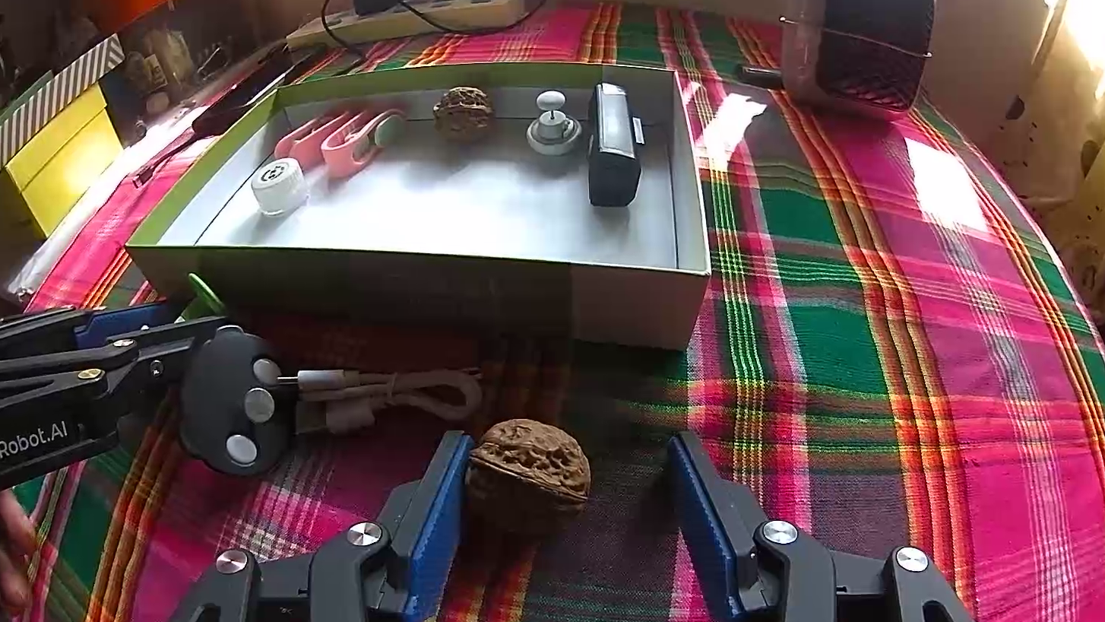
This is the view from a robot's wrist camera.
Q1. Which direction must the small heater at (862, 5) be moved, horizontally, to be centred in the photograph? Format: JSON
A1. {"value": "left"}

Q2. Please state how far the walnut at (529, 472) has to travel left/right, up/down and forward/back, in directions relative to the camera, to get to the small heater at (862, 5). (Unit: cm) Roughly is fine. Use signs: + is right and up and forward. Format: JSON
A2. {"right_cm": 19, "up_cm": 23, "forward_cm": 9}

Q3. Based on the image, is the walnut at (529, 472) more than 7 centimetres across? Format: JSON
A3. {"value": false}

